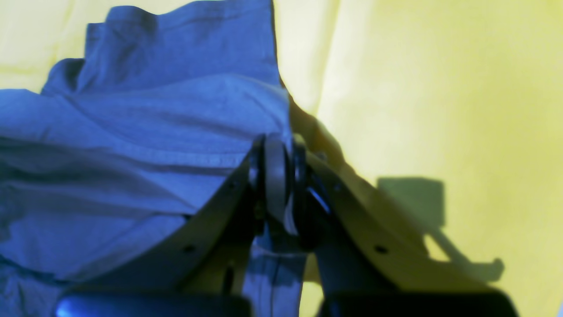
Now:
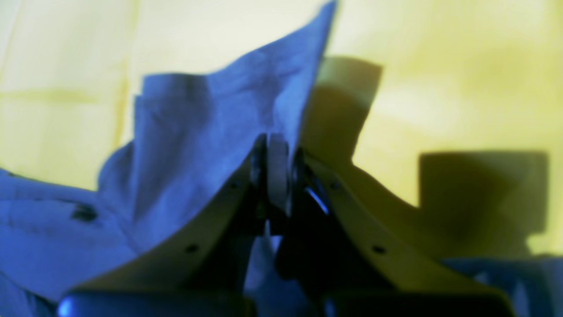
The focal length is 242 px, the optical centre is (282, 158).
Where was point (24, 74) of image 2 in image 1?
out of view
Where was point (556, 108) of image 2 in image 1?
[309, 85]
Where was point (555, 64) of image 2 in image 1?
[309, 62]
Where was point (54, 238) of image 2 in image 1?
out of view
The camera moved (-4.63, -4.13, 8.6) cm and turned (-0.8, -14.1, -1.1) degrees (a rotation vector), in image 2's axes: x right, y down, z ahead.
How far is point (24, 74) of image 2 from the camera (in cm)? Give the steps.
In image 1: out of view, so can't triangulate
Depth ≈ 25.0 cm
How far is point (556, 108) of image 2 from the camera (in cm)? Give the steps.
In image 1: (309, 85)
Lens distortion: too large to triangulate
Depth ≈ 10.1 cm
